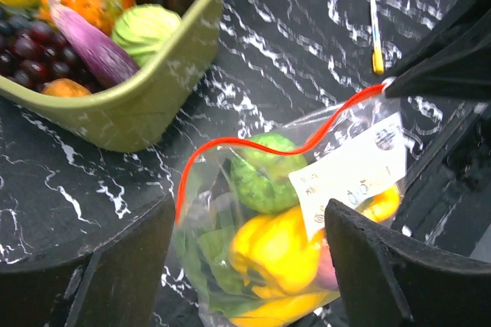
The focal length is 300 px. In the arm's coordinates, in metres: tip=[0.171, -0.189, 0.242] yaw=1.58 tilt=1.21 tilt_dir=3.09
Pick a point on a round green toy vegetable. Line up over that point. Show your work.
Round green toy vegetable: pixel (262, 168)
Where the gripper would land: (227, 232)
Gap right in the image ≈ 0.024 m
Gap up in the image ≈ 0.050 m
Image right, in the arm's axes = (cos(yaw), sin(yaw)) = (cos(1.58), sin(1.58)) = (-0.009, 1.000)
Image up, in the arm's axes = (-sin(yaw), cos(yaw)) = (-1.000, -0.009)
Move = gap right * image right + gap up * image up = 0.024 * (-0.009, 1.000) + 0.050 * (-1.000, -0.009) = (-0.050, 0.024) m
New position = tip + move = (0.171, -0.189) + (-0.050, 0.024) = (0.121, -0.165) m
Distance to move = sqrt((-0.050)^2 + 0.024^2) = 0.055 m
Lined up before moving (within 0.02 m)? 0.055 >= 0.02, so no
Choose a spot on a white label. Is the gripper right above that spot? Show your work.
White label: pixel (362, 167)
Where the gripper would land: (227, 232)
Gap right in the image ≈ 0.106 m
Gap up in the image ≈ 0.050 m
Image right, in the arm's axes = (cos(yaw), sin(yaw)) = (cos(1.58), sin(1.58)) = (-0.009, 1.000)
Image up, in the arm's axes = (-sin(yaw), cos(yaw)) = (-1.000, -0.009)
Move = gap right * image right + gap up * image up = 0.106 * (-0.009, 1.000) + 0.050 * (-1.000, -0.009) = (-0.051, 0.106) m
New position = tip + move = (0.171, -0.189) + (-0.051, 0.106) = (0.120, -0.083) m
Distance to move = sqrt((-0.051)^2 + 0.106^2) = 0.118 m
Lined up (within 0.02 m)? 0.118 >= 0.02, so no
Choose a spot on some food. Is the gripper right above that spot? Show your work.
Food: pixel (111, 64)
Where the gripper would land: (227, 232)
Gap right in the image ≈ -0.126 m
Gap up in the image ≈ 0.165 m
Image right, in the arm's axes = (cos(yaw), sin(yaw)) = (cos(1.58), sin(1.58)) = (-0.009, 1.000)
Image up, in the arm's axes = (-sin(yaw), cos(yaw)) = (-1.000, -0.009)
Move = gap right * image right + gap up * image up = -0.126 * (-0.009, 1.000) + 0.165 * (-1.000, -0.009) = (-0.164, -0.127) m
New position = tip + move = (0.171, -0.189) + (-0.164, -0.127) = (0.007, -0.316) m
Distance to move = sqrt((-0.164)^2 + (-0.127)^2) = 0.207 m
Lined up (within 0.02 m)? 0.207 >= 0.02, so no
